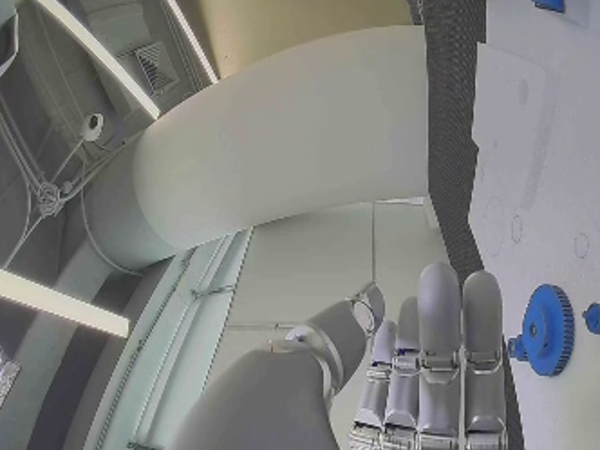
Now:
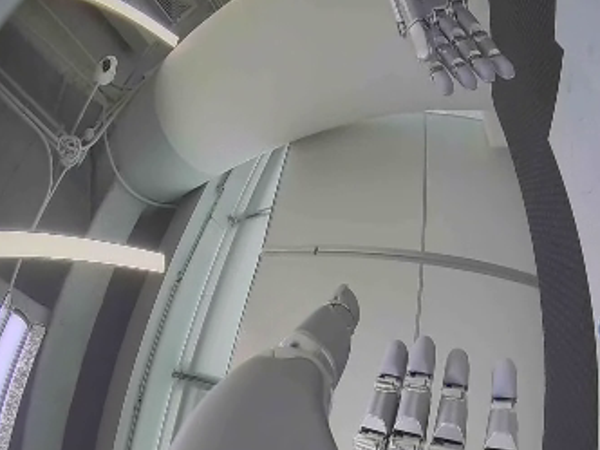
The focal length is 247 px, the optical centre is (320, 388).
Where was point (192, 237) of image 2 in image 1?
[155, 307]
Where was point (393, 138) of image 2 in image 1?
[346, 223]
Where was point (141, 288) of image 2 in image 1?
[102, 352]
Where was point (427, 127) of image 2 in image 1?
[375, 215]
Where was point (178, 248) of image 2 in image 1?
[141, 316]
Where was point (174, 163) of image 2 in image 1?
[144, 232]
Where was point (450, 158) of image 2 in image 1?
[397, 239]
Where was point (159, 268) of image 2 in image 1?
[123, 332]
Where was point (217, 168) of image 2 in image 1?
[185, 243]
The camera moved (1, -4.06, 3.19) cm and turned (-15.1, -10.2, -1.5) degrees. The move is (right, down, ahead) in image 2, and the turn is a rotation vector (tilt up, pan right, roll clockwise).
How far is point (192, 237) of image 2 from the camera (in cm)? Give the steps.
Same point in image 1: (155, 307)
Lens distortion: too large to triangulate
Depth: about 152.5 cm
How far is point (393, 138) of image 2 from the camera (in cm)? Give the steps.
Same point in image 1: (346, 223)
Lens distortion: too large to triangulate
Depth: about 114.7 cm
